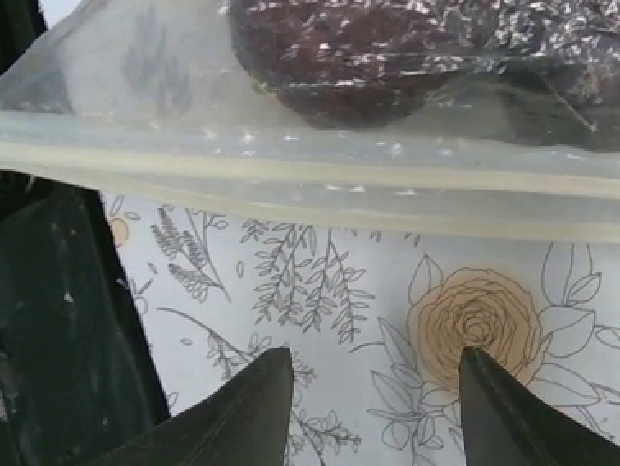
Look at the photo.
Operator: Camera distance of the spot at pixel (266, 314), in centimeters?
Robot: 22.1 cm
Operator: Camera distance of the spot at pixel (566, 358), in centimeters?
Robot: 17.9 cm
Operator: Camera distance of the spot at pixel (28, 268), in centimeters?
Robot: 26.9 cm
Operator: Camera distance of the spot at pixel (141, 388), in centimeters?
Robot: 24.1 cm
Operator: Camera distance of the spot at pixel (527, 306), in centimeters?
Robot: 18.5 cm
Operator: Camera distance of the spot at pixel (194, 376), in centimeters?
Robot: 23.0 cm
